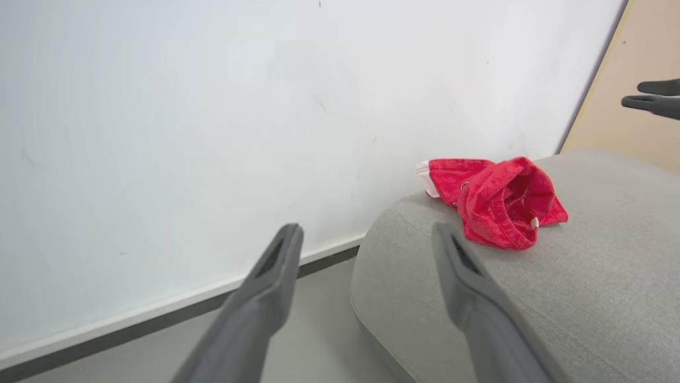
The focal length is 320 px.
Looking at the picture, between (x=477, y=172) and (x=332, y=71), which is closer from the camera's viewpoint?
(x=477, y=172)

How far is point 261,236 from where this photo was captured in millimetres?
685

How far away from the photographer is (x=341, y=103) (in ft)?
2.138

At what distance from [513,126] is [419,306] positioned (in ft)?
2.998

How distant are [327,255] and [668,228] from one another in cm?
68.0

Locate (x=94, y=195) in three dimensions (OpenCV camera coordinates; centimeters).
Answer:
(-35.1, 0.5, 46.8)

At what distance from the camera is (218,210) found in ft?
1.964

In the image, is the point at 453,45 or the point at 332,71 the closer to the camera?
the point at 332,71

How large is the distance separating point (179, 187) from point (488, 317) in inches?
21.90

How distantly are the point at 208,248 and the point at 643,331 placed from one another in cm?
66.0

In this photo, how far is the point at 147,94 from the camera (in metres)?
0.456

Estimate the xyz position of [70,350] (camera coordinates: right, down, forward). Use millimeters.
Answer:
(-460, 271, 539)

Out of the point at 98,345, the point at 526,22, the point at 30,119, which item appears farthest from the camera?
the point at 526,22

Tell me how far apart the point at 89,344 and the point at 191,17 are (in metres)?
0.565

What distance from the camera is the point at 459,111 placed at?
0.894 m

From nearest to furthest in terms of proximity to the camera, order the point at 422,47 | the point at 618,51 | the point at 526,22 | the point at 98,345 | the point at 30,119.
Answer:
the point at 30,119 < the point at 98,345 < the point at 422,47 < the point at 526,22 < the point at 618,51

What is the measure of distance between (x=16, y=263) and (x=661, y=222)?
975 millimetres

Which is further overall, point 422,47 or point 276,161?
point 422,47

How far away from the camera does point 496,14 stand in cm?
79.8

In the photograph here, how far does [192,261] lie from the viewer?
61.2cm

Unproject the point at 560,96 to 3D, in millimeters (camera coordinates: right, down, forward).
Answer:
(885, -382, 1232)

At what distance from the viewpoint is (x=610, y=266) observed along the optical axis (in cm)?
38.5

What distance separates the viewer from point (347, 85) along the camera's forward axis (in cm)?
64.2
